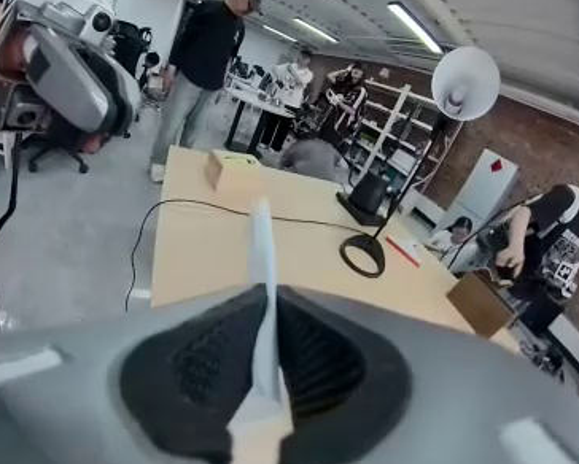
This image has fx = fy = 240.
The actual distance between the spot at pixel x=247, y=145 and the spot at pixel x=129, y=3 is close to 431 centimetres.
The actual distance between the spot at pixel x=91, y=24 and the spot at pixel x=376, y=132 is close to 494 centimetres.
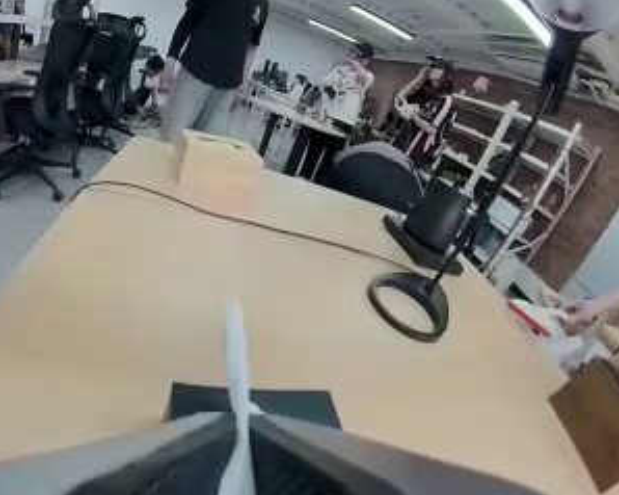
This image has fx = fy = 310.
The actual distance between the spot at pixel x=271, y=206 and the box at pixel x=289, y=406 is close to 49 centimetres.
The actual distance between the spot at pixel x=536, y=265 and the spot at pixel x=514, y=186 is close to 99 centimetres.
